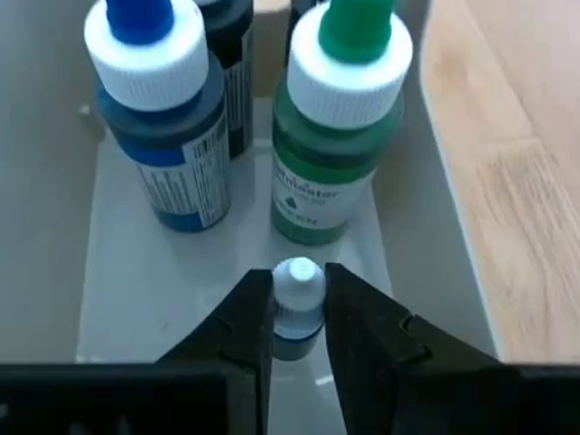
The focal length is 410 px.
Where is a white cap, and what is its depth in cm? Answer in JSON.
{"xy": [152, 75], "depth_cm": 8.8}
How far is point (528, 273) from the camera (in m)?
0.170
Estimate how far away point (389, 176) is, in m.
0.162
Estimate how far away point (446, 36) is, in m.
0.225
